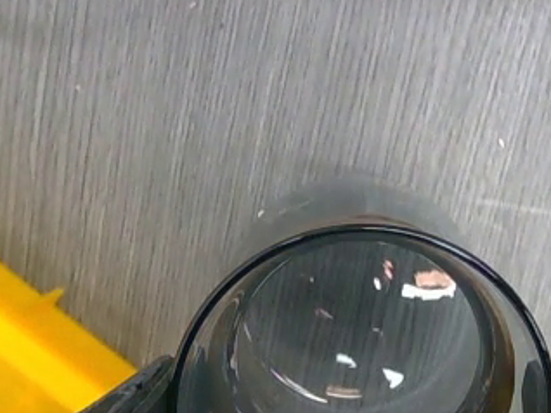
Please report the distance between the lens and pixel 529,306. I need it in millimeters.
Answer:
Depth: 264 millimeters.
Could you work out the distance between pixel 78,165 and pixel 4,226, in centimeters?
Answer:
Close to 3.8 centimeters.
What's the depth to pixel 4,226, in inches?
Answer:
Estimated at 11.2 inches.
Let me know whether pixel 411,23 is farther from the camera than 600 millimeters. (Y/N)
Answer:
N
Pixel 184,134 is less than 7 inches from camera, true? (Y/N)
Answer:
N
